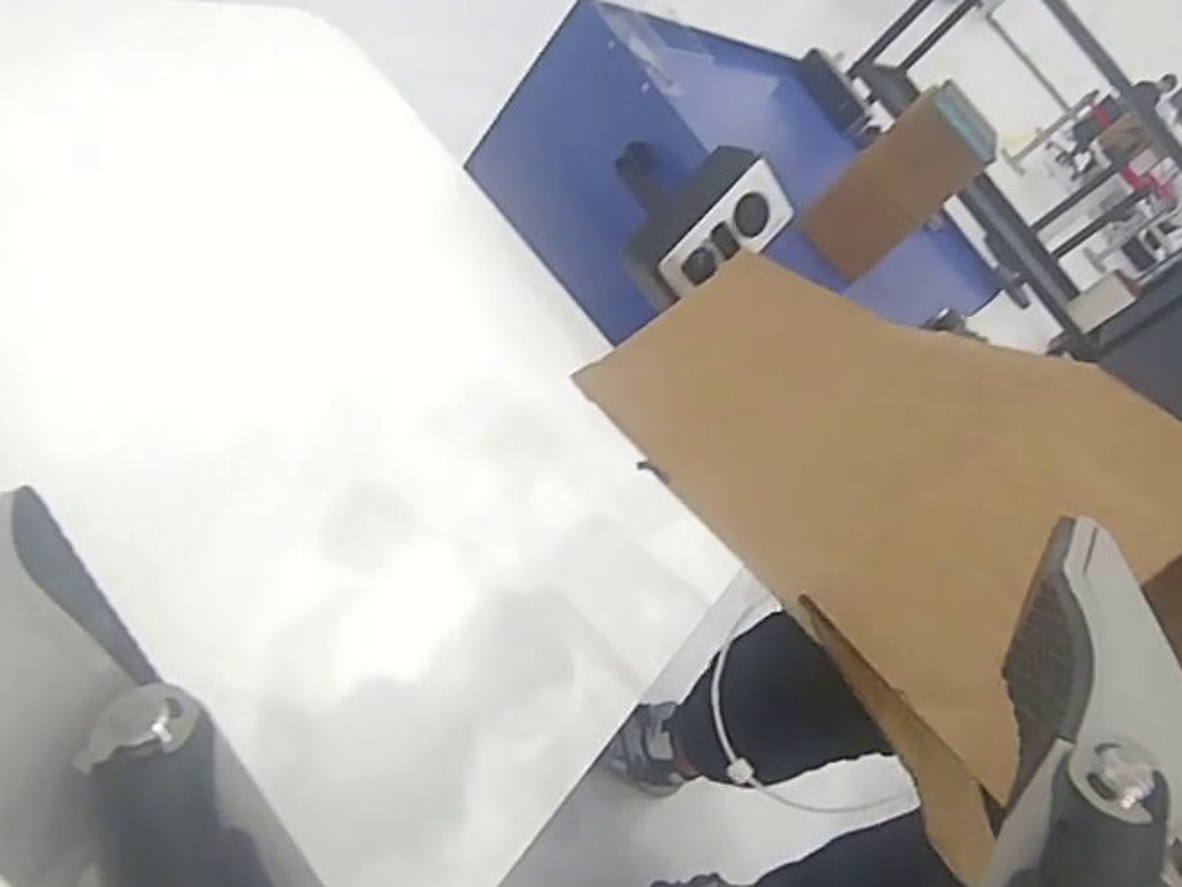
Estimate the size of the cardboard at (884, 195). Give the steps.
Actual size ≈ 15.4 cm
Edges: (822, 253), (955, 130)
Apparent size = √((955 - 822)² + (253 - 130)²) = 181 px
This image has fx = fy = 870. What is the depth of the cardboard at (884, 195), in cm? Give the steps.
Depth = focal length × actual size / apparent size = 870 × 15.4 / 181 = 74.0 cm
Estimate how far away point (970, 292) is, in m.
1.115
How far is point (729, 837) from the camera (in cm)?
142.6
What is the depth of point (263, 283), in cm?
53.0
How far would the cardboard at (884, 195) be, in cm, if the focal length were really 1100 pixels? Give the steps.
Depth = focal length × actual size / apparent size = 1100 × 15.4 / 181 = 93.6 cm
